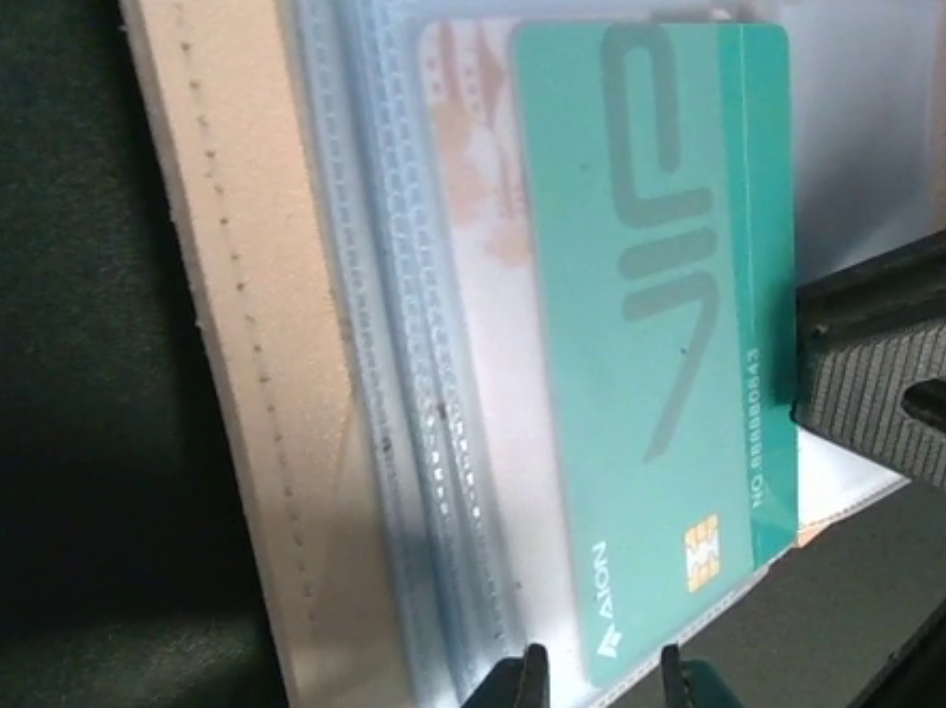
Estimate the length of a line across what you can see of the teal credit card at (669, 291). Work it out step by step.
True span ≈ 8.7 cm
Edge pixels: (647, 23), (697, 618)
Span in the image = √((697 − 647)² + (618 − 23)²) = 597 px
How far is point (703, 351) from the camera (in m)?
0.12
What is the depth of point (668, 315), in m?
0.12
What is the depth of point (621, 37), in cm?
10.2
